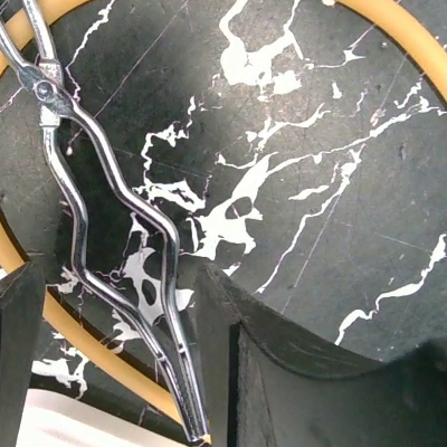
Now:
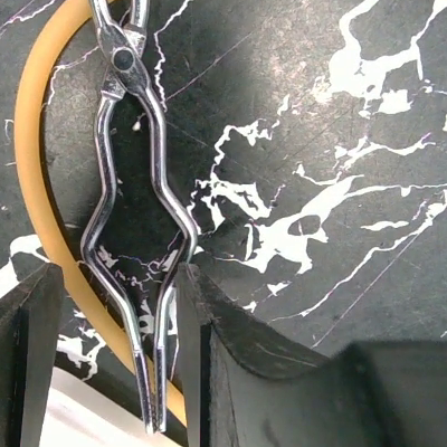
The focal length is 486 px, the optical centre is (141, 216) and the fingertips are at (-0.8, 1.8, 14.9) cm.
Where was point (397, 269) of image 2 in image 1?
[331, 230]
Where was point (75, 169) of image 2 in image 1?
[24, 201]
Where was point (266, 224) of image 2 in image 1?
[204, 214]
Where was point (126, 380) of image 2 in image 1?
[116, 390]
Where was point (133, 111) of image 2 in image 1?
[63, 138]
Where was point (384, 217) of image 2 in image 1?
[306, 185]
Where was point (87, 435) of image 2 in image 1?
out of view
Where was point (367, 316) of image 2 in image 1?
[317, 280]
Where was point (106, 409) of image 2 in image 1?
[103, 421]
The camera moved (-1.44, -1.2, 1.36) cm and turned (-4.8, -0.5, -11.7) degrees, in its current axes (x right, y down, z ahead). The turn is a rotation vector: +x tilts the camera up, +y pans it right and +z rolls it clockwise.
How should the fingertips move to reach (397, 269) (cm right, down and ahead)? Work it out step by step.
Same point in image 1: (331, 230)
Lens distortion: small
With the camera's turn undone = (331, 230) rotated by (4.8, 0.5, 11.7) degrees = (333, 228)
Disparity in x = 333 − 397 = -64 px
Pixels from centre = 333 − 141 = 192 px
Depth = (focal length × move right − pixels from centre × move ahead) / disparity = (486 × (-1.44) − 192 × 1.36) / (-64) = (-699.84 − 261.12) / (-64) = -960.96 / (-64) = 15.0 cm
Right of the camera = (x − centre x) × depth / focal length = (397 − 141) × 15.0 / 486 = 7.9 cm
Down from the camera = (y − centre y) × depth / focal length = (269 − 216) × 15.0 / 486 = 1.6 cm
Offset = (right, down, depth) − fingertips = (7.9, 1.6, 15.0) − (-0.8, 1.8, 14.9) = (8.7, -0.2, 0.1) cm
If I closed now, would that point be between the fingertips? no
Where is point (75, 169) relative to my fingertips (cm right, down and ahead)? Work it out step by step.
Same point in image 1: (24, 201)
Lens distortion: small
With the camera's turn undone = (24, 201) rotated by (4.8, 0.5, 11.7) degrees = (37, 137)
Disparity in x = 37 − 75 = -38 px
Pixels from centre = 37 − 141 = -104 px
Depth = (focal length × move right − pixels from centre × move ahead) / disparity = (486 × (-1.44) − (-104) × 1.36) / (-38) = (-699.84 − (-141.44)) / (-38) = -558.4 / (-38) = 14.7 cm
Right of the camera = (x − centre x) × depth / focal length = (75 − 141) × 14.7 / 486 = -2.0 cm
Down from the camera = (y − centre y) × depth / focal length = (169 − 216) × 14.7 / 486 = -1.4 cm
Offset = (right, down, depth) − fingertips = (-2.0, -1.4, 14.7) − (-0.8, 1.8, 14.9) = (-1.2, -3.2, -0.2) cm
If I closed now, would that point be between the fingertips? no
